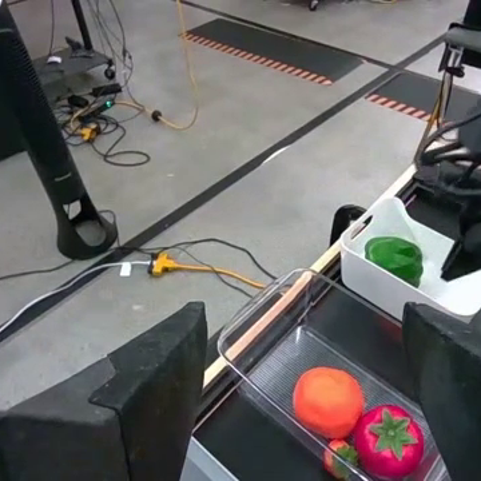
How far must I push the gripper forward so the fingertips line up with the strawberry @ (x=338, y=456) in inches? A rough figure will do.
9

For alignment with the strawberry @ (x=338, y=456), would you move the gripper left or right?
right

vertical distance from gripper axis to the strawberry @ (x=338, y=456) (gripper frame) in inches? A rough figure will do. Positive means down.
+12

